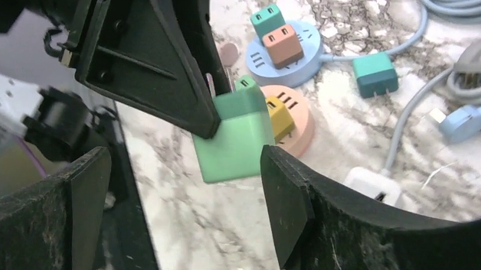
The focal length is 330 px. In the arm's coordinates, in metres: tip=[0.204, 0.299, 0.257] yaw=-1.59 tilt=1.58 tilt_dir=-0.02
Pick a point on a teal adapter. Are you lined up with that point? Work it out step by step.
Teal adapter: at (229, 152)
Spot straight below the gripper: (217, 185)
Error right in the picture ≈ 0.011 m
Error up in the picture ≈ 0.012 m
Picture right, in the arm's axes = (cos(yaw), sin(yaw)) = (cos(-1.59), sin(-1.59)) = (-0.019, -1.000)
Picture up, in the arm's axes = (-sin(yaw), cos(yaw)) = (1.000, -0.019)
Move = error right × picture right + error up × picture up = 0.011 × (-0.019, -1.000) + 0.012 × (1.000, -0.019) = (0.012, -0.011) m
Goal = tip + move = (0.204, 0.299) + (0.012, -0.011) = (0.216, 0.288) m
Distance to move = √(0.012² + (-0.011)²) = 0.016 m
Lined up (within 0.02 m)? 0.016 < 0.02, so yes
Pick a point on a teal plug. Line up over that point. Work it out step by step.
Teal plug: at (376, 74)
Spot straight below the gripper: (217, 185)
Error right in the picture ≈ 0.131 m
Error up in the picture ≈ 0.193 m
Picture right, in the arm's axes = (cos(yaw), sin(yaw)) = (cos(-1.59), sin(-1.59)) = (-0.019, -1.000)
Picture up, in the arm's axes = (-sin(yaw), cos(yaw)) = (1.000, -0.019)
Move = error right × picture right + error up × picture up = 0.131 × (-0.019, -1.000) + 0.193 × (1.000, -0.019) = (0.191, -0.135) m
Goal = tip + move = (0.204, 0.299) + (0.191, -0.135) = (0.395, 0.164) m
Distance to move = √(0.191² + (-0.135)²) = 0.234 m
Lined up already (within 0.02 m)? 0.234 ≥ 0.02, so no
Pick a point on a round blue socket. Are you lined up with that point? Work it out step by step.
Round blue socket: at (297, 73)
Spot straight below the gripper: (217, 185)
Error right in the picture ≈ 0.047 m
Error up in the picture ≈ 0.236 m
Picture right, in the arm's axes = (cos(yaw), sin(yaw)) = (cos(-1.59), sin(-1.59)) = (-0.019, -1.000)
Picture up, in the arm's axes = (-sin(yaw), cos(yaw)) = (1.000, -0.019)
Move = error right × picture right + error up × picture up = 0.047 × (-0.019, -1.000) + 0.236 × (1.000, -0.019) = (0.235, -0.051) m
Goal = tip + move = (0.204, 0.299) + (0.235, -0.051) = (0.439, 0.248) m
Distance to move = √(0.235² + (-0.051)²) = 0.240 m
Lined up (within 0.02 m)? 0.240 ≥ 0.02, so no
